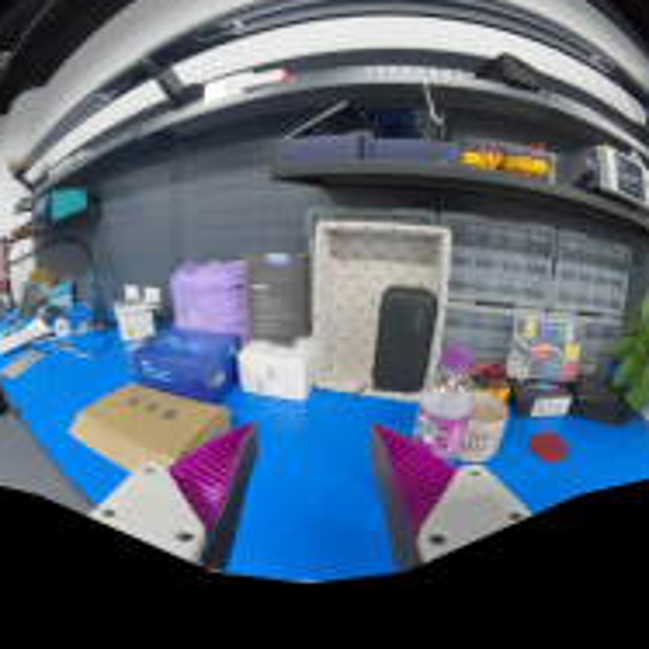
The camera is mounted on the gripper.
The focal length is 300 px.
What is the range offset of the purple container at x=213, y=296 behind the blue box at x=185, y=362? 14.9 cm.
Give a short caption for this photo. Gripper over a cluttered blue workbench
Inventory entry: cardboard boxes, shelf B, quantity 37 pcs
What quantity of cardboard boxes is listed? 37 pcs
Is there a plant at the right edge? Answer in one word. Yes
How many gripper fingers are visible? Two fingers
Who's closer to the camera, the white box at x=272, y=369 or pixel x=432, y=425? Pixel x=432, y=425.
